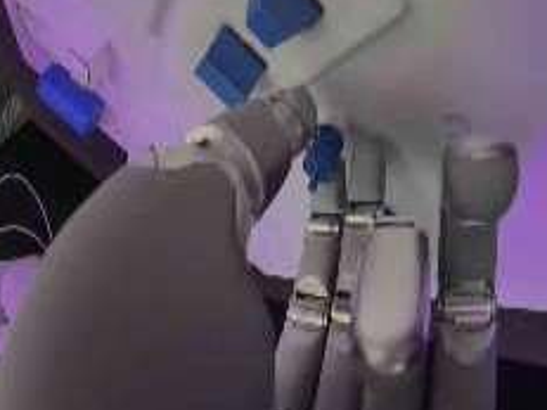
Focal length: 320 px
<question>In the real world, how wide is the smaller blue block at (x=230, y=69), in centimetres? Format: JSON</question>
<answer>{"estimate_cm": 1.9}</answer>
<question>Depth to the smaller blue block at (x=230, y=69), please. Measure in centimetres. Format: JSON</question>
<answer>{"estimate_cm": 11.2}</answer>
